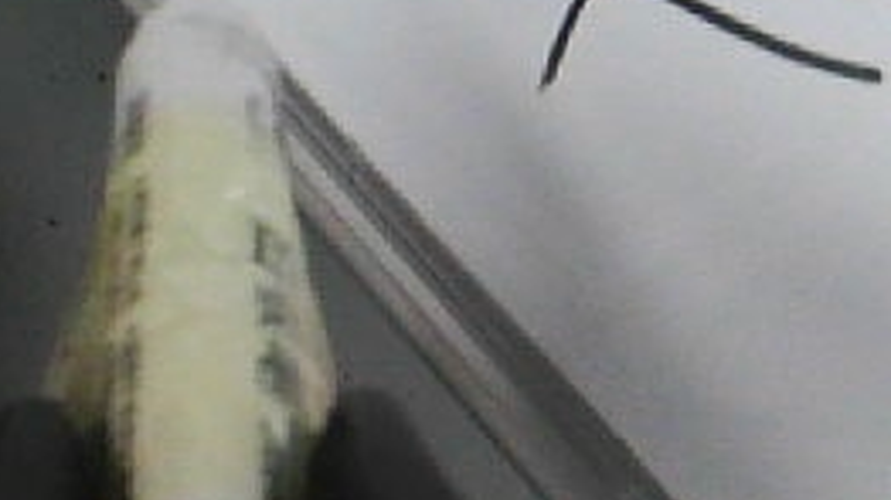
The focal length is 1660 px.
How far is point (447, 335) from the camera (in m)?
0.300
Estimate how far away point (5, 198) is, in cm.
128.0
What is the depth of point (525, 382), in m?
0.293
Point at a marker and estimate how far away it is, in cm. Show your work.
Location: (195, 369)
Endpoints: (79, 425), (321, 425)
Apparent size = 321 - 79 = 242 px
Actual size: about 1.6 cm
Distance = focal length * actual size / apparent size = 1660 * 1.6 / 242 = 11.0 cm
